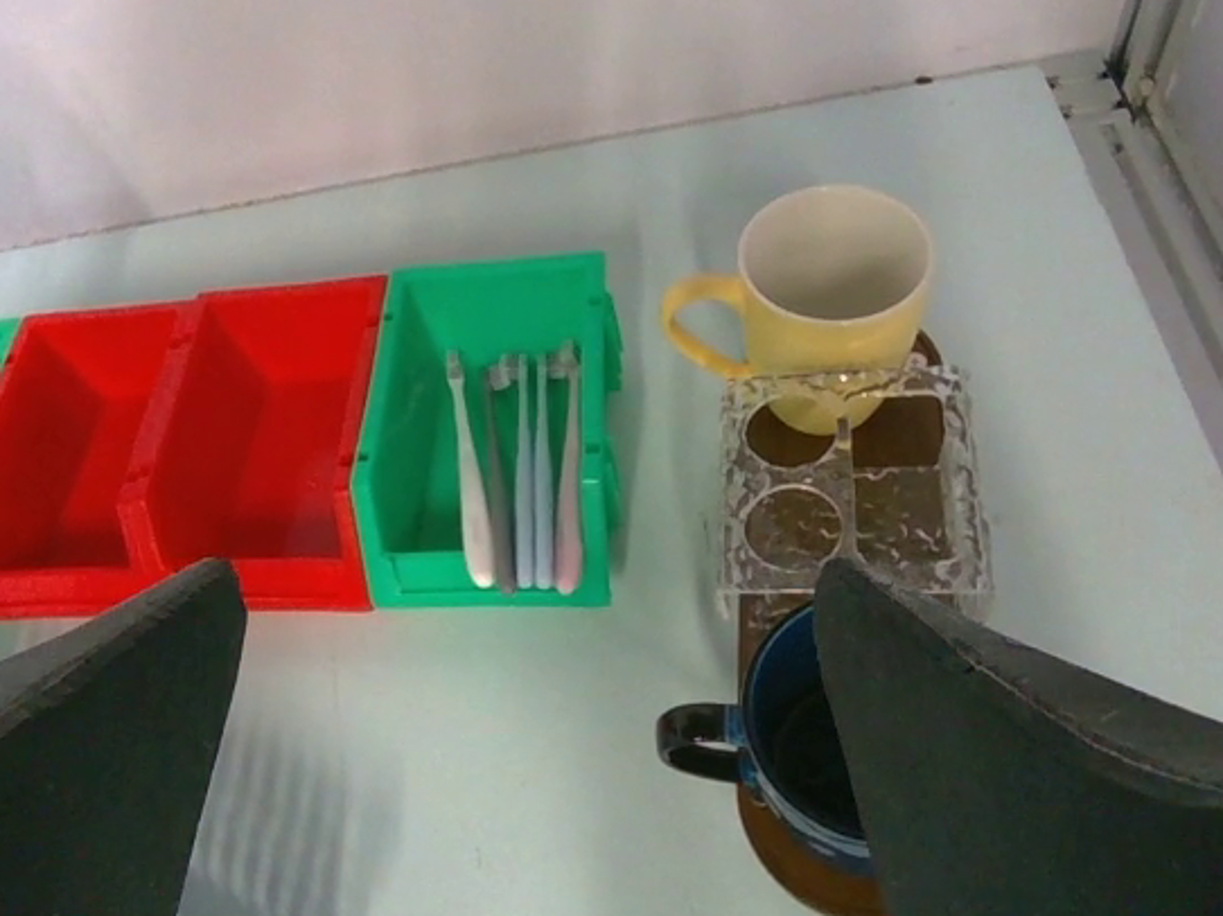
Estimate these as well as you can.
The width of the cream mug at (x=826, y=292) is 10.8cm.
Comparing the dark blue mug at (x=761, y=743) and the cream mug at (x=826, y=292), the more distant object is the cream mug.
